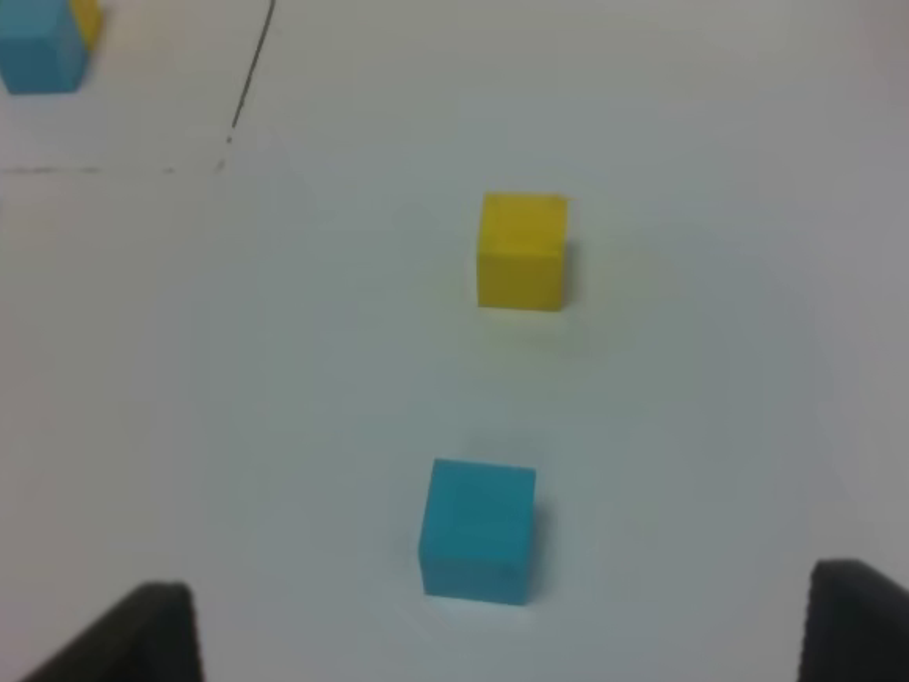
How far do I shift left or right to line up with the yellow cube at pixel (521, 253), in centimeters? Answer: The lateral offset of the yellow cube at pixel (521, 253) from the gripper fingertips is 2.7 cm to the right.
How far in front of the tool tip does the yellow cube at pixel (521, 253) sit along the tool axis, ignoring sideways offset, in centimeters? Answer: Moving straight along its axis, the tool tip reaches the level of the yellow cube at pixel (521, 253) after 31.9 cm.
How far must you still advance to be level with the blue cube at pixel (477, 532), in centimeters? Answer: Depth-wise, along the approach, the blue cube at pixel (477, 532) lies in front of the fingers by 19.5 cm.
